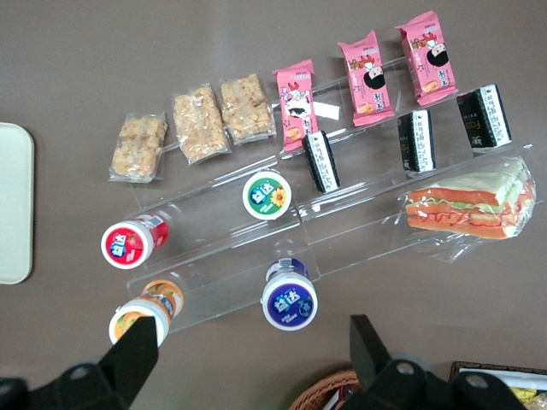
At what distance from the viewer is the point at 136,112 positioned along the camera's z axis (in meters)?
0.53

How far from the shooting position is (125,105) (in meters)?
0.53

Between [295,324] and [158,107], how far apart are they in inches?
15.87

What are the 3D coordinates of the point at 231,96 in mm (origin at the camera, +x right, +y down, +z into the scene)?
(-70, -166, 497)

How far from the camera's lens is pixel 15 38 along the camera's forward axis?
52.1cm

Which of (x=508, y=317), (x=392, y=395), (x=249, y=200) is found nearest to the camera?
(x=392, y=395)

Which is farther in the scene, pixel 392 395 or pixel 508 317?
pixel 508 317

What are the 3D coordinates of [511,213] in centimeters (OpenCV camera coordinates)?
(21.0, 0.7, 29.2)

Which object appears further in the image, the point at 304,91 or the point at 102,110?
the point at 102,110

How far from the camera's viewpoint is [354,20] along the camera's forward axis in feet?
1.69

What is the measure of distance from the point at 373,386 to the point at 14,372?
733mm

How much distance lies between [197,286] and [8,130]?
15.80 inches

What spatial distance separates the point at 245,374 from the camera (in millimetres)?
575

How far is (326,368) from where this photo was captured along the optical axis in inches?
22.58

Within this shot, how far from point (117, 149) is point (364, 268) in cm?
43.7

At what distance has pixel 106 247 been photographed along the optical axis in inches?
14.96

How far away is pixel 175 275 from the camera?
559 mm

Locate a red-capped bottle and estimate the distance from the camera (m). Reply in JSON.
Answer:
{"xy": [133, 241], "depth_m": 0.379}

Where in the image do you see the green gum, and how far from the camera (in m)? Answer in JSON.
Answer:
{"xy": [268, 194], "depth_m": 0.375}
